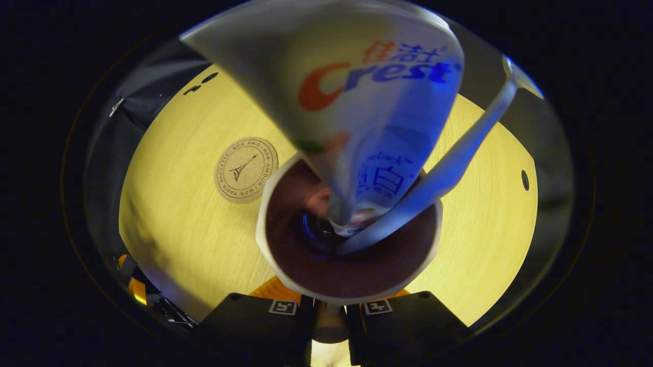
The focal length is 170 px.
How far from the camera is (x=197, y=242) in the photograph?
0.543 feet

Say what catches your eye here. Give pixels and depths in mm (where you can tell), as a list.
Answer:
- toothpaste tube [367,102]
- cup [265,204]: 59 mm
- coaster [246,169]: 185 mm
- toothbrush [459,152]

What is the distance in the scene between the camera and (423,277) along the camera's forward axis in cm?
14.3

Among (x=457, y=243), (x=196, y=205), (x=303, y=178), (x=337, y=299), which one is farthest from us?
(x=196, y=205)

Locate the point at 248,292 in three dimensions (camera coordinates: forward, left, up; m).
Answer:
(0.150, 0.100, -0.150)

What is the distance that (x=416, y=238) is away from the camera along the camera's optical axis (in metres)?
0.07

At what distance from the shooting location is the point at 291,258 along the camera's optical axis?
0.228 ft

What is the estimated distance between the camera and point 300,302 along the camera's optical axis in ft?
0.22

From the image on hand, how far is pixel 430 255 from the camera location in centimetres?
5.3

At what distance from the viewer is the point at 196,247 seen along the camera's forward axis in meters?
0.16

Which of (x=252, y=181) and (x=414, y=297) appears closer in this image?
(x=414, y=297)

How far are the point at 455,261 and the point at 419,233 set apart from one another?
0.552 ft

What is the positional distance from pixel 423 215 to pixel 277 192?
0.218 ft

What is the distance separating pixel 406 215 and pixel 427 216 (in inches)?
0.44

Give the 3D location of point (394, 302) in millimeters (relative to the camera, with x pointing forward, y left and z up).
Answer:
(59, -34, -66)

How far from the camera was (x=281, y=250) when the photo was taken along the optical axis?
0.07m

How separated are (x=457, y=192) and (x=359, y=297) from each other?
0.20 metres

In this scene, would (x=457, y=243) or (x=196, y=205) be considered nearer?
(x=457, y=243)
